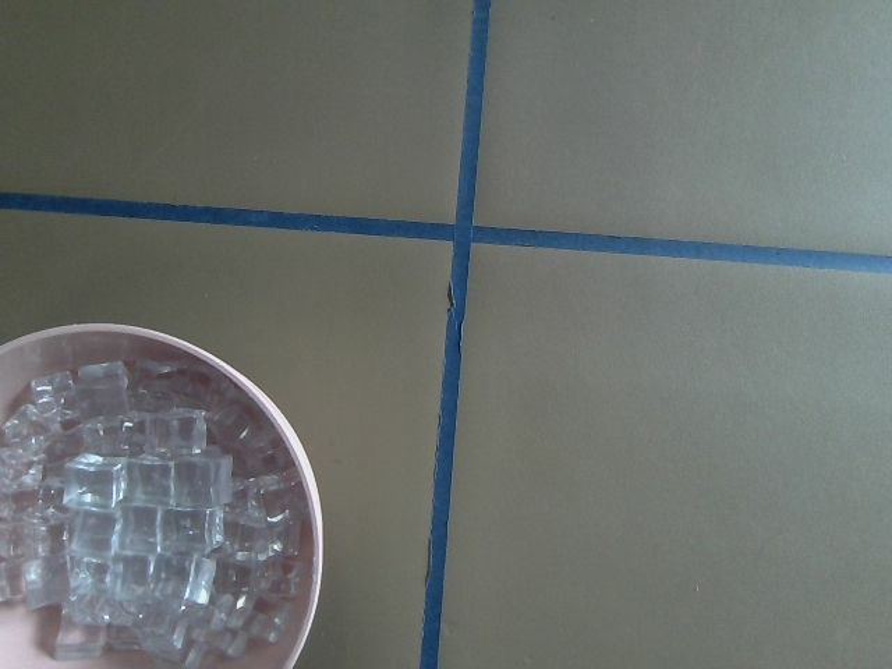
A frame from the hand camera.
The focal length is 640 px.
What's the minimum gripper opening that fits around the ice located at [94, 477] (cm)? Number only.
2.9

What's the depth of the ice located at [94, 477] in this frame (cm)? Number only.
32.2

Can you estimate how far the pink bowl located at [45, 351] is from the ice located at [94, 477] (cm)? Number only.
6.7

